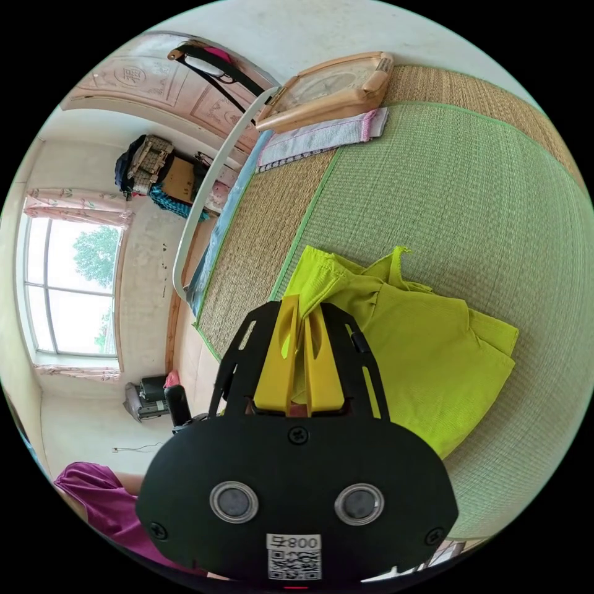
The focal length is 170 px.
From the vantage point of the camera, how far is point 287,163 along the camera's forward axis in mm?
434

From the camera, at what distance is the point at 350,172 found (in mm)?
314

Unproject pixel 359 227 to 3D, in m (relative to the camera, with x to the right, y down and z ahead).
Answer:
(0.113, -0.143, 0.302)

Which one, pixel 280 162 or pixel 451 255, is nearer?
pixel 451 255

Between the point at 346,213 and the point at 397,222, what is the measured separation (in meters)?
0.106

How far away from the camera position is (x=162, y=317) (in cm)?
263.9

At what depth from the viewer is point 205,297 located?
0.636 m

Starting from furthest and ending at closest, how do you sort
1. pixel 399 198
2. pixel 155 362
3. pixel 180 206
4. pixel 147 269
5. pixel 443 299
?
pixel 155 362
pixel 147 269
pixel 180 206
pixel 399 198
pixel 443 299

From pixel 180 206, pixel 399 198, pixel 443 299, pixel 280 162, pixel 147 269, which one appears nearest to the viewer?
pixel 443 299

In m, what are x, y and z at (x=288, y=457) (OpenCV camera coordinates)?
(-0.004, 0.045, 0.039)

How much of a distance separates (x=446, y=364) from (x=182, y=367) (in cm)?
374.8

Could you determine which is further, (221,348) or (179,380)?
(179,380)

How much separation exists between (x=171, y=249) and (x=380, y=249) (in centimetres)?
314.8

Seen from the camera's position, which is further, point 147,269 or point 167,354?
point 167,354

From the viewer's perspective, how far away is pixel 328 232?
340 mm

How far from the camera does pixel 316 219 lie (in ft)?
1.179

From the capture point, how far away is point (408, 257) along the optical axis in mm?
249

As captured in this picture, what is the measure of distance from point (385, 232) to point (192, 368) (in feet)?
10.432

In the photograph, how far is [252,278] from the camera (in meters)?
0.474

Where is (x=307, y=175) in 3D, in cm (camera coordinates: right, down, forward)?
(1.7, -33.3, 38.5)

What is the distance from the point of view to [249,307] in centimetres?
47.0

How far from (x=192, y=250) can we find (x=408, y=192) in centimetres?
306.6

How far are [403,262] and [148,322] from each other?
3.729m
